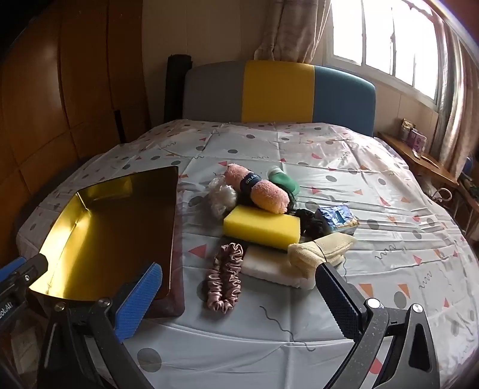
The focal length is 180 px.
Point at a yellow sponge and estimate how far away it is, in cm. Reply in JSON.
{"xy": [247, 223], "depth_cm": 24.0}
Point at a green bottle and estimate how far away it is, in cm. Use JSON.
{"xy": [277, 176], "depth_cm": 35.9}
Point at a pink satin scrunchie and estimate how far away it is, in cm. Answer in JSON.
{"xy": [223, 281], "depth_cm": 20.3}
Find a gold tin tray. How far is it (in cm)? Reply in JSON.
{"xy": [115, 227], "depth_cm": 29.0}
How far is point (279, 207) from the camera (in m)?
0.267
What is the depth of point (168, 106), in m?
1.033
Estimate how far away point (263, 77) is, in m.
0.788
